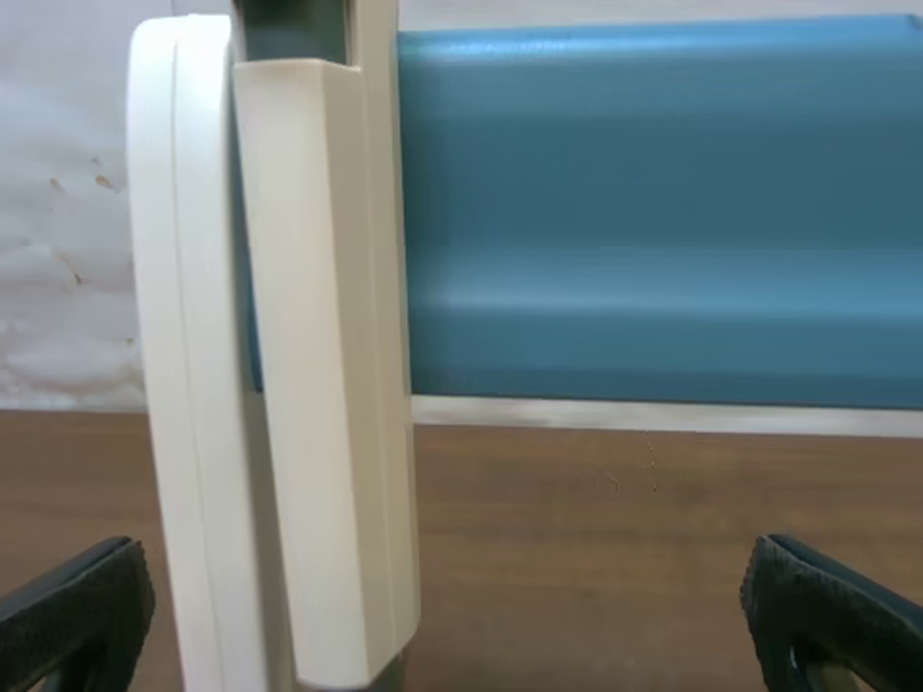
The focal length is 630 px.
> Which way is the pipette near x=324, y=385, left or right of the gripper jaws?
left
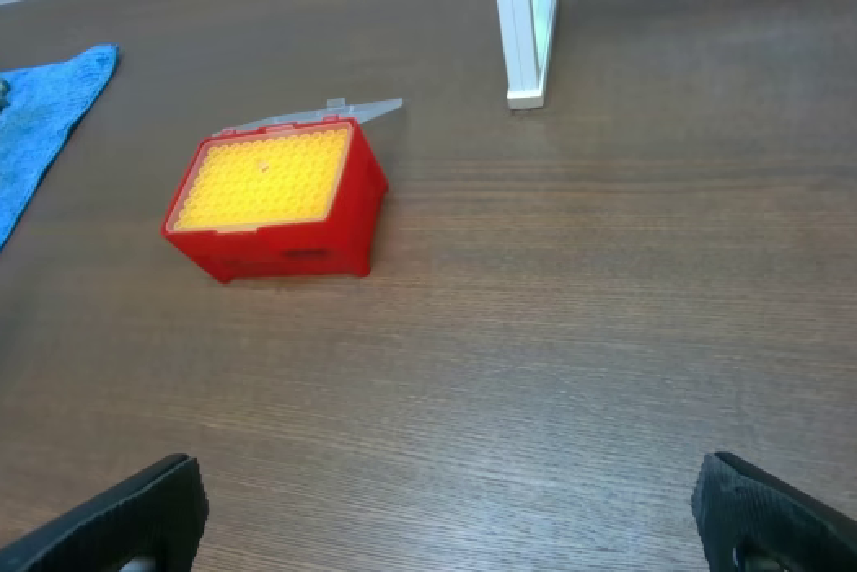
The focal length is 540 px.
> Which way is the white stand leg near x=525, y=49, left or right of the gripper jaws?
right
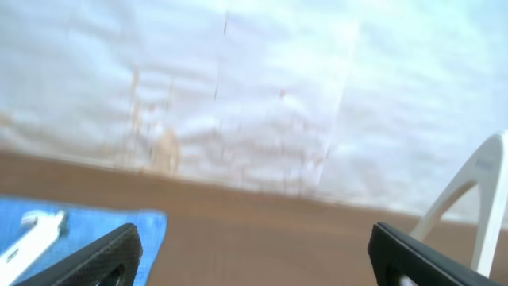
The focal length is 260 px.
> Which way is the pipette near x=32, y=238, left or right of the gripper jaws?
left
